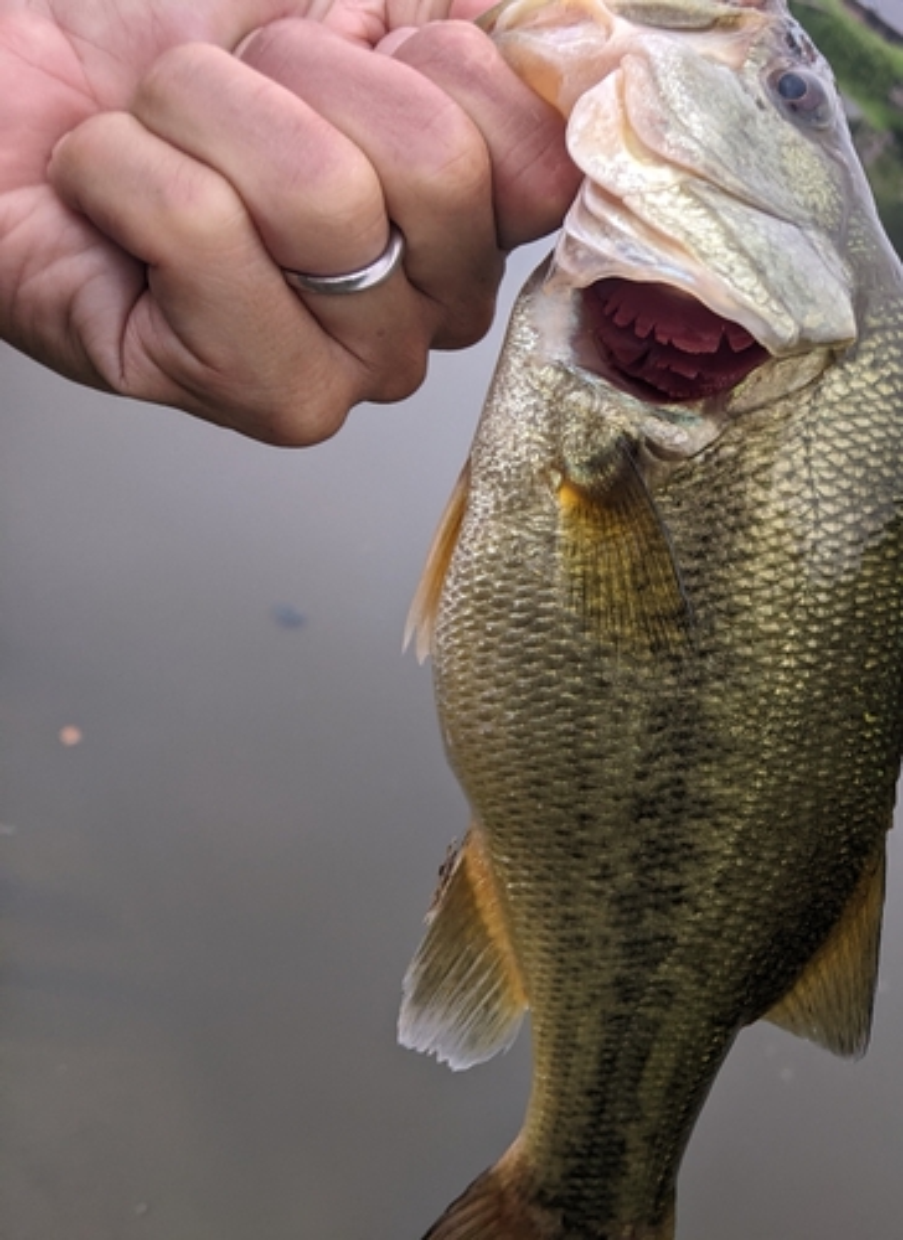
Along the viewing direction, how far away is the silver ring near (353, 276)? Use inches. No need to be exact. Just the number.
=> 11
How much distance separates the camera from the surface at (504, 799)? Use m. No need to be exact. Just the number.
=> 0.32
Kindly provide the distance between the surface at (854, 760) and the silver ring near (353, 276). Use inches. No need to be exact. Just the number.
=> 5
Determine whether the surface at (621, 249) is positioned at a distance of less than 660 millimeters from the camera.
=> yes
